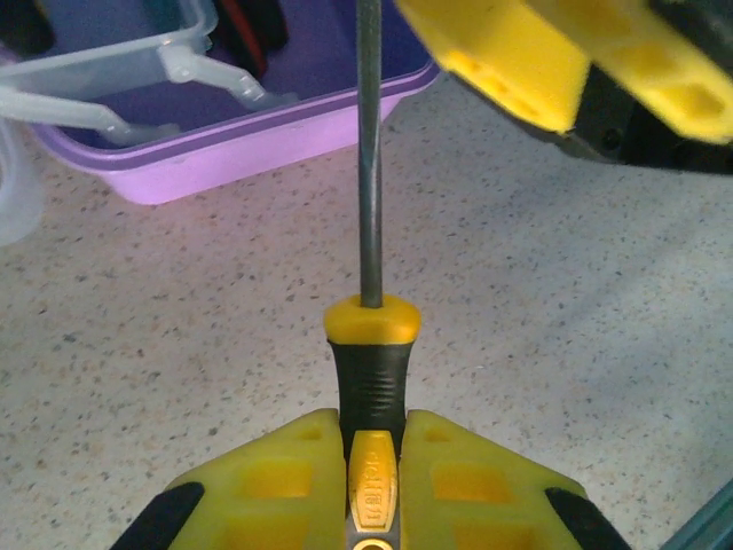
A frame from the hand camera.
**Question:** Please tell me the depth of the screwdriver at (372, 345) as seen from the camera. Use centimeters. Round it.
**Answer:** About 8cm.

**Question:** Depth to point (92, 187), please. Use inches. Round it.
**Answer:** About 8in.

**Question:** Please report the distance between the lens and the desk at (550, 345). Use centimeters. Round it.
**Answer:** About 26cm.

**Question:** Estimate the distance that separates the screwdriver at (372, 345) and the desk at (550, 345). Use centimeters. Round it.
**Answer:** About 21cm.

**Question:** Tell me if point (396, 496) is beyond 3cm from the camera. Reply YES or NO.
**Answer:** YES.

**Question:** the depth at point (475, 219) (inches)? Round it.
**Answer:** About 10in.

